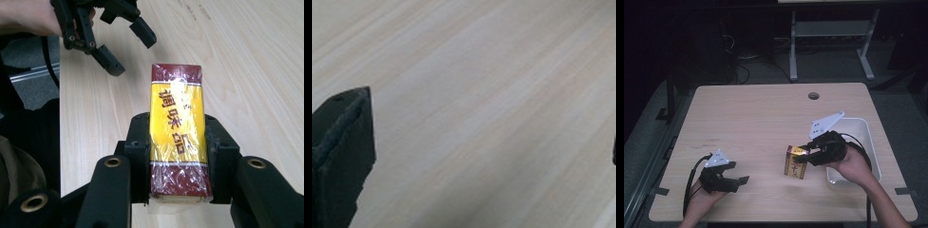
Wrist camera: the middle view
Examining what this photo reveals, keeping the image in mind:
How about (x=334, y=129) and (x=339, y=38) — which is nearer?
(x=334, y=129)

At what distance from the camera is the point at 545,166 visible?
0.157 m

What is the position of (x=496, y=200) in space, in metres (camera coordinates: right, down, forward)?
(0.013, 0.035, 0.148)

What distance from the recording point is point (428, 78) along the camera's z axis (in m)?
0.170

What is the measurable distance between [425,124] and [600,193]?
0.080 metres

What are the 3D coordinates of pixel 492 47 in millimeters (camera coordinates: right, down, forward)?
(15, -34, 182)

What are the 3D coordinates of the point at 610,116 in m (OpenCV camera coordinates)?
(0.070, 0.001, 0.173)

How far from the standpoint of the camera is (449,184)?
14.9 centimetres

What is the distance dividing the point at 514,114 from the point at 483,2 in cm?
7.0

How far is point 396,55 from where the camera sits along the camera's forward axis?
0.568 feet

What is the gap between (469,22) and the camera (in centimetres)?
18.8

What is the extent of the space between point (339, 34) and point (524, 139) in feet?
0.338

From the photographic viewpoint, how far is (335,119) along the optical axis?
0.267ft

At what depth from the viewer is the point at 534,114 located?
0.168 meters

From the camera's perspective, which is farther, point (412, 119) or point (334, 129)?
point (412, 119)

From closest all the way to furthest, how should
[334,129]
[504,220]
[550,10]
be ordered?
[334,129]
[504,220]
[550,10]

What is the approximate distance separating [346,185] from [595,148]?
11.9 centimetres

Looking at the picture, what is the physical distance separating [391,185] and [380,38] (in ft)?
0.243

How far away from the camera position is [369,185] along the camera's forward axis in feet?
0.473

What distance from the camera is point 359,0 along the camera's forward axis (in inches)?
7.30

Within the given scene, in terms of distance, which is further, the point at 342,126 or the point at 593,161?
the point at 593,161

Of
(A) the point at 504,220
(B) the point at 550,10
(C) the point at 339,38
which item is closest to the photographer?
(A) the point at 504,220

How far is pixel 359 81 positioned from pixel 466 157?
0.198 feet
